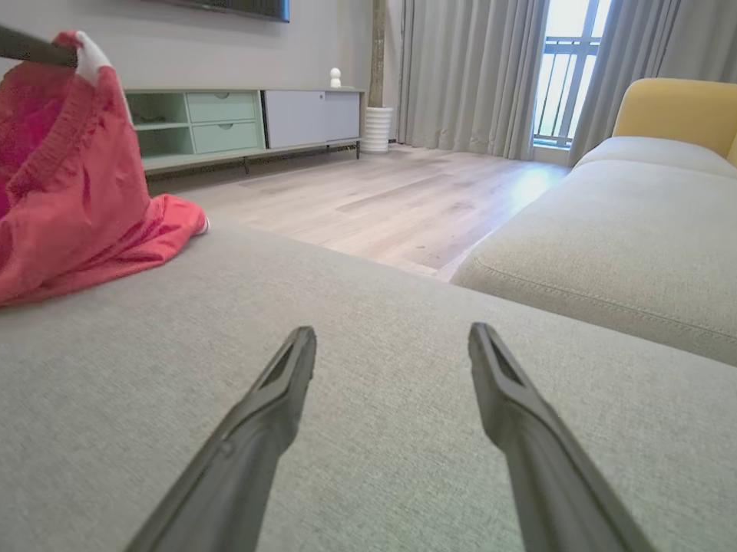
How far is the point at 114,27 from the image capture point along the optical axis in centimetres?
192.1

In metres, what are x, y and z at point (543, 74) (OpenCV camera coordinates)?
(1.502, -1.725, 3.267)

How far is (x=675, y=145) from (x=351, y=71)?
8.126 ft

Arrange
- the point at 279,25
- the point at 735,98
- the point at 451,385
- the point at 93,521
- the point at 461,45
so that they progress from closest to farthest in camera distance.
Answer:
the point at 93,521 < the point at 451,385 < the point at 735,98 < the point at 279,25 < the point at 461,45

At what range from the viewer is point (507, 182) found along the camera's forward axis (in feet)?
8.402

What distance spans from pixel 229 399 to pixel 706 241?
0.639m

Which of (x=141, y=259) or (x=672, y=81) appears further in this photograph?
(x=672, y=81)

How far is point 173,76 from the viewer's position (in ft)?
7.219

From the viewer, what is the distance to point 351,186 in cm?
230.5

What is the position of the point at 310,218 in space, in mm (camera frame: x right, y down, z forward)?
(-262, -257, 1756)

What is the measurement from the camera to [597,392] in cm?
20.8

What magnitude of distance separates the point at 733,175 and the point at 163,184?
256.3cm

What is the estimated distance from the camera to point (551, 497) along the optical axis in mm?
56

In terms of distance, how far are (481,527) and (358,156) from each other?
3.241 meters

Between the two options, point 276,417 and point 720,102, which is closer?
point 276,417

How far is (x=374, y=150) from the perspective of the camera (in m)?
3.377

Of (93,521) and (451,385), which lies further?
(451,385)

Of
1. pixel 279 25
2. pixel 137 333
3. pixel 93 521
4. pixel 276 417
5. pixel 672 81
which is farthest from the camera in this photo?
pixel 279 25

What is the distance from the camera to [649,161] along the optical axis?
1.277 metres

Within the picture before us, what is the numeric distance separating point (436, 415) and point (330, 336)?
3.69 inches

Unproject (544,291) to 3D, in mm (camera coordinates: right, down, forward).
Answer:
(214, 19, 448)

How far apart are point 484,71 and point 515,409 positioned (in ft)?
12.907

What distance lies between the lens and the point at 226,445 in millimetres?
68
